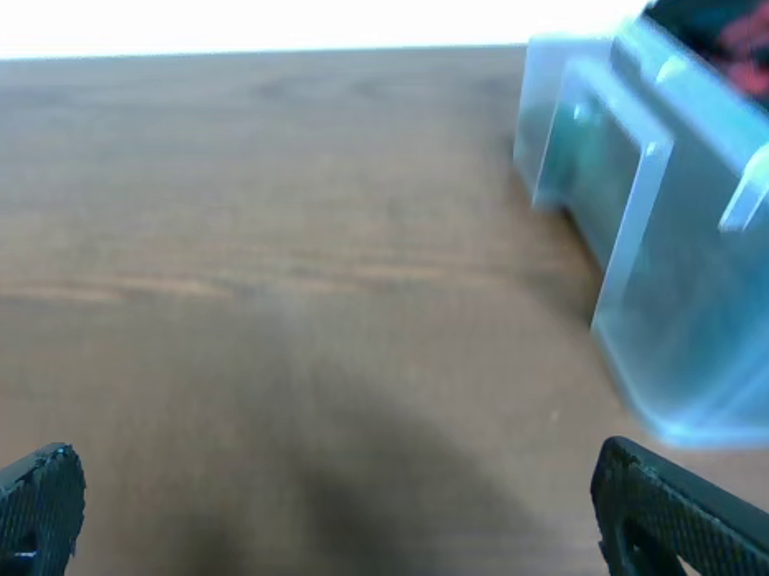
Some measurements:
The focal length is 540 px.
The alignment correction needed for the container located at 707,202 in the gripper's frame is 13.6 cm right and 1.4 cm up.
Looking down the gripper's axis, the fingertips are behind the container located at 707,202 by 11.1 cm.
